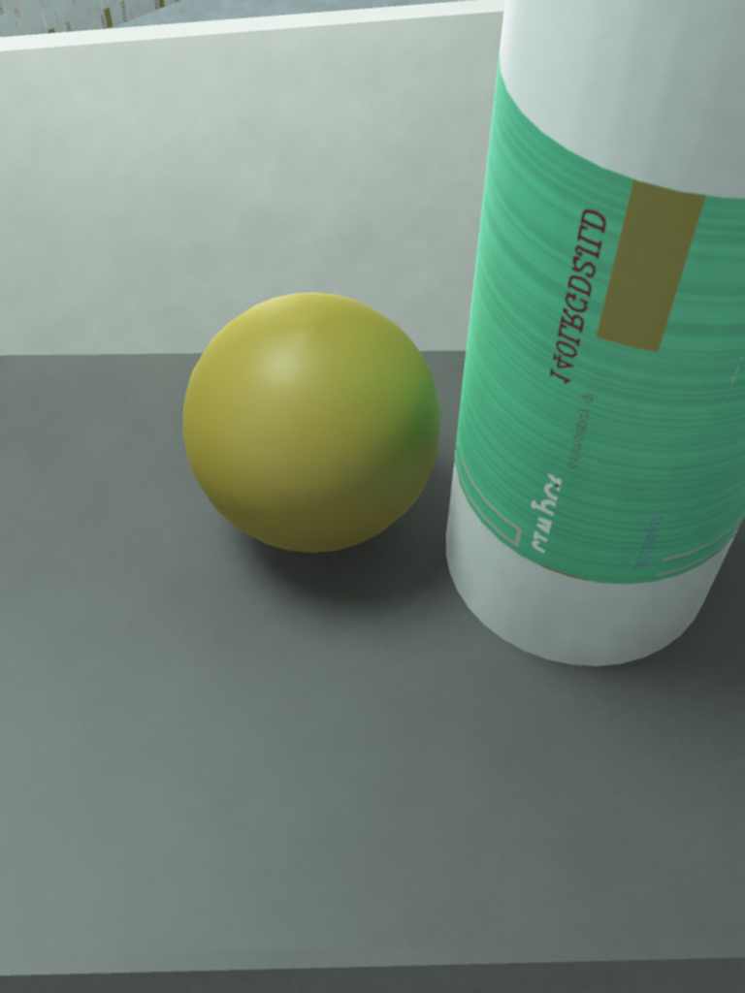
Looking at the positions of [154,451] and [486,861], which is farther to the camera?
[154,451]

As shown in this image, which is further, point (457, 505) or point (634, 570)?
point (457, 505)

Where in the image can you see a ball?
(311, 422)

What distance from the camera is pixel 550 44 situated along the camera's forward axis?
0.167 metres

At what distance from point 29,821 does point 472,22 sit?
77.5cm

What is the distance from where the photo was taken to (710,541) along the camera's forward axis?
0.249 metres

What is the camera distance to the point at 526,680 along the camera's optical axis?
0.927ft

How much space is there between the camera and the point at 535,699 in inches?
10.99

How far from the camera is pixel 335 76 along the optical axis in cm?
87.3

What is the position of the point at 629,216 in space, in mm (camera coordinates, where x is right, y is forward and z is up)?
(42, 176, 46)

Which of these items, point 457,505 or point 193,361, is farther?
point 193,361

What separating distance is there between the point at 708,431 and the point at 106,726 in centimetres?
16.6

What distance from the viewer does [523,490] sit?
0.793 ft

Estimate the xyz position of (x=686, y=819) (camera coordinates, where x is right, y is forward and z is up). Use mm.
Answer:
(77, 259, -79)

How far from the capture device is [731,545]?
1.019ft

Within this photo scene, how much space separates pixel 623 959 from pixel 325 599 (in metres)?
0.118

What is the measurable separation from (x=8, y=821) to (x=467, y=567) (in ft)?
0.432

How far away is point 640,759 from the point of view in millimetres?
269
